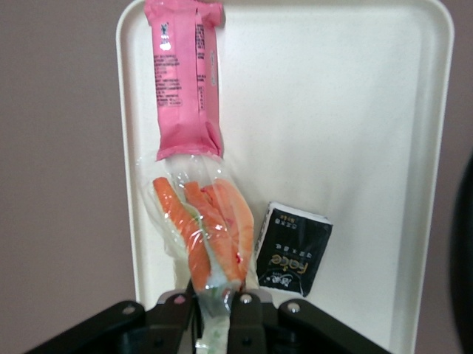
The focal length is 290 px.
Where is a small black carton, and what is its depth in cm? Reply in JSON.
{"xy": [293, 249], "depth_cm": 23.0}
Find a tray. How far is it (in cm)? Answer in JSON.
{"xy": [347, 110], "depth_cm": 24.2}
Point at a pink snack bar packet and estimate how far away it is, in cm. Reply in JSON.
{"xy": [182, 77], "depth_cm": 20.1}
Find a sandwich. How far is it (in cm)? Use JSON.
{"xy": [205, 228], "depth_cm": 13.1}
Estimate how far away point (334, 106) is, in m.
0.24
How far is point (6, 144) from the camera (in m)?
0.25
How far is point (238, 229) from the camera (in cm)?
14.1
